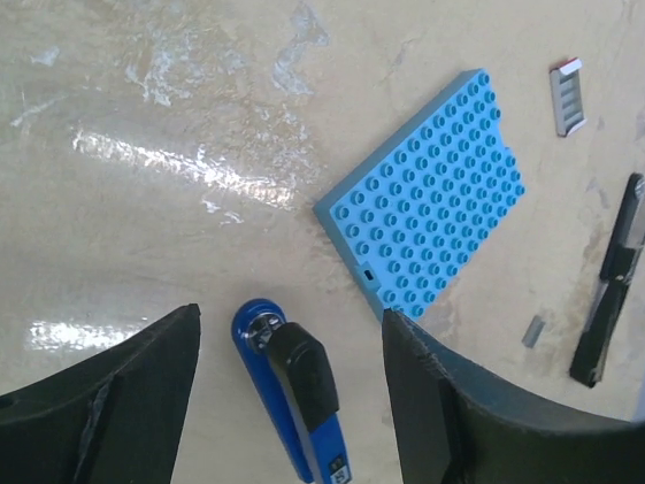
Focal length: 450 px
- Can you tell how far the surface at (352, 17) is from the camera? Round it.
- 31 centimeters
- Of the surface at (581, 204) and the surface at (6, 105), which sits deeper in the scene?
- The surface at (581, 204)
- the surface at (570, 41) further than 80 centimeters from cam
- No
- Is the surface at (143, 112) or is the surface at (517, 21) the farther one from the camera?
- The surface at (517, 21)
